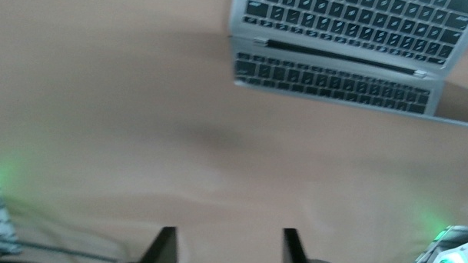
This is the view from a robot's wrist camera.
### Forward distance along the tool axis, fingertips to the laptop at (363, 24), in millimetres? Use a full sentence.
The along-axis distance from the fingertips to the laptop at (363, 24) works out to 208 mm.

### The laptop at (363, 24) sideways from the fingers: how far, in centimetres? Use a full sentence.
Laterally, the laptop at (363, 24) lies away from the gripper tips by 14.8 cm right.

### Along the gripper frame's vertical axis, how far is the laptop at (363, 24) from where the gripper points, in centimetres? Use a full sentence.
The gripper's vertical error to the laptop at (363, 24), expressed in its own frame, is 17.1 cm up.

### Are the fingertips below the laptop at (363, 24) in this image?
Yes.

